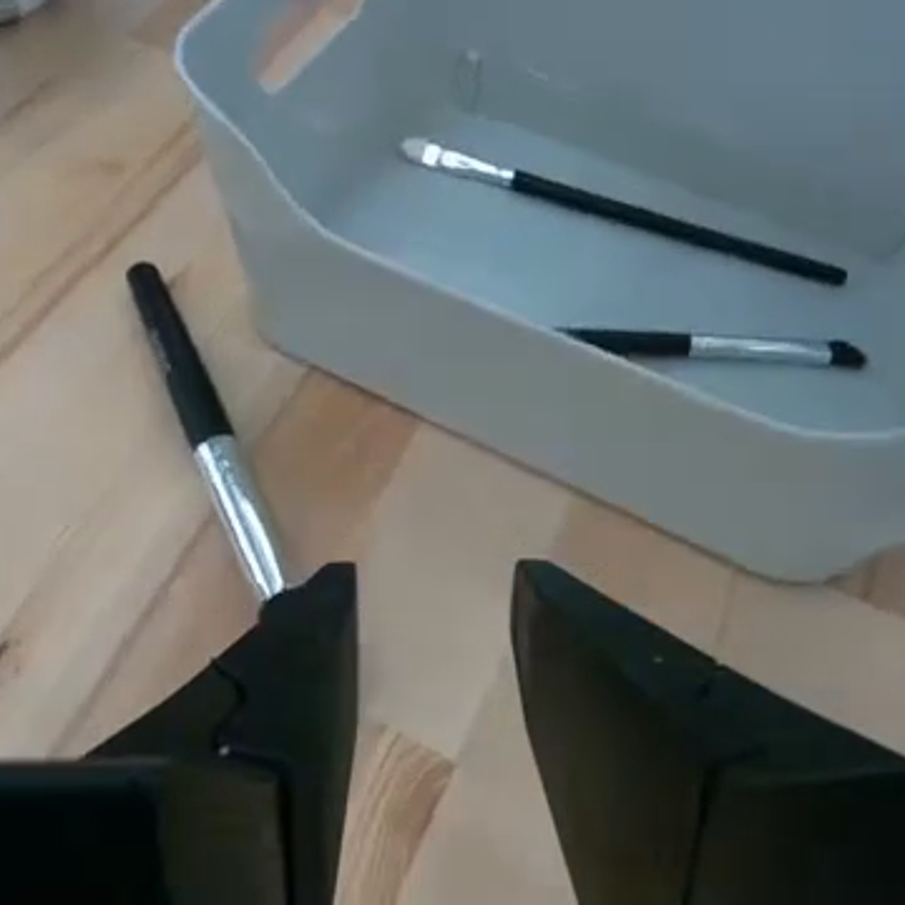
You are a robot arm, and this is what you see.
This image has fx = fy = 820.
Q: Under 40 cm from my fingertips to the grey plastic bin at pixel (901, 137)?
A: Yes.
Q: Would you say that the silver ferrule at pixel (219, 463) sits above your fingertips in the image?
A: Yes.
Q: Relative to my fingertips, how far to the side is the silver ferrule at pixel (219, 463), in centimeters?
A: Left by 4.9 cm.
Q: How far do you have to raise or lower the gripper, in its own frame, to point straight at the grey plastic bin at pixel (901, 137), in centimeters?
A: Up by 6.4 cm.
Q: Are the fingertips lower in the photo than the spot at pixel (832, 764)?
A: No.
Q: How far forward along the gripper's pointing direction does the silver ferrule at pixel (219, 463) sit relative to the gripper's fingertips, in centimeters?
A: Around 9.9 cm.
